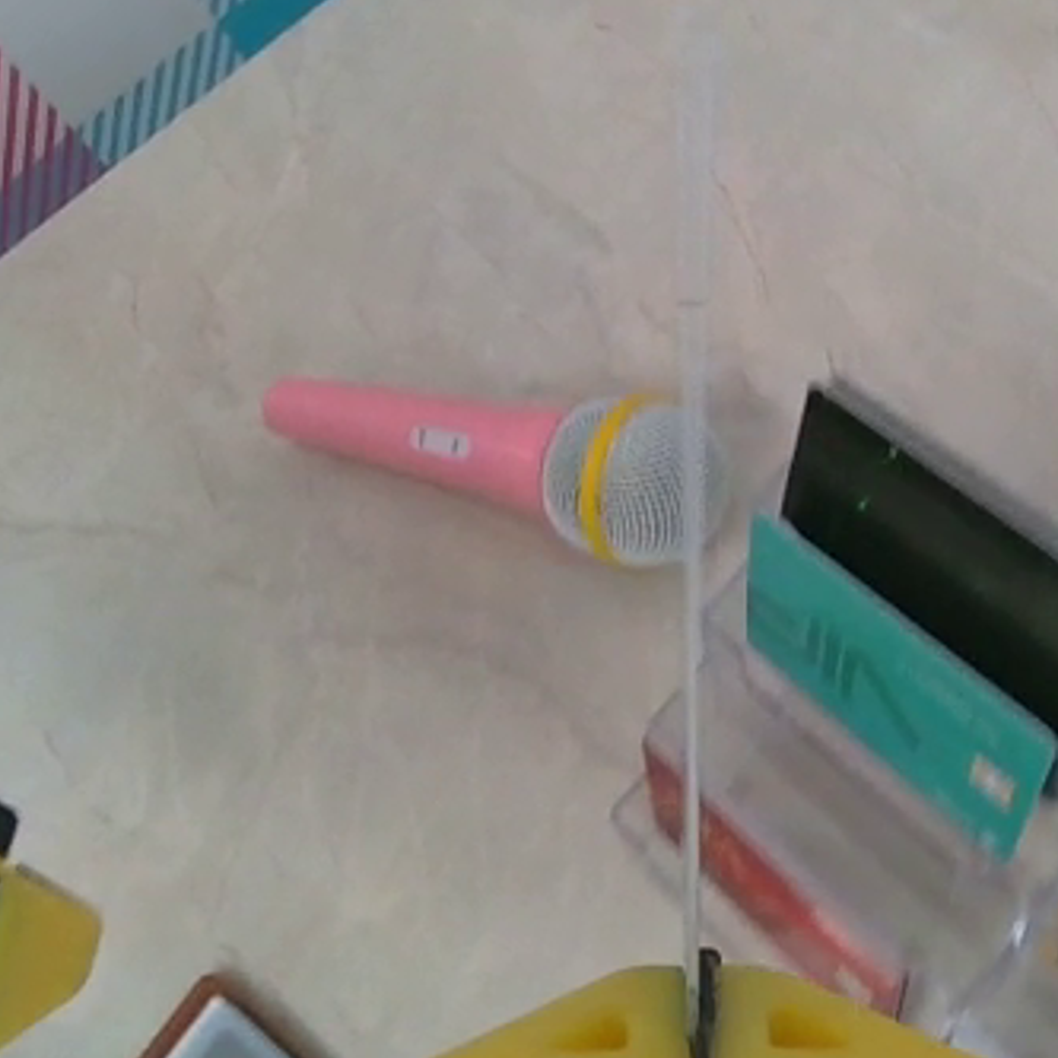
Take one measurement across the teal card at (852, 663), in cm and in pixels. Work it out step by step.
Actual span ≈ 8.4 cm
Opposite edges: (748, 582), (1034, 805)
Span in pixels = √((1034 − 748)² + (805 − 582)²) = 363 px
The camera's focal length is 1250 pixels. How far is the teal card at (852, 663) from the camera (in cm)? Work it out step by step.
Distance = focal length × actual span ÷ span in pixels = 1250 × 8.4 ÷ 363 = 28.9 cm
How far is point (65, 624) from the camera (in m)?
0.45
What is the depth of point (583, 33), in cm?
51.4
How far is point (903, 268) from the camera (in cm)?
42.2
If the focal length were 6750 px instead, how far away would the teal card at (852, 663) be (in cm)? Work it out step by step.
Distance = focal length × actual span ÷ span in pixels = 6750 × 8.4 ÷ 363 = 156.2 cm
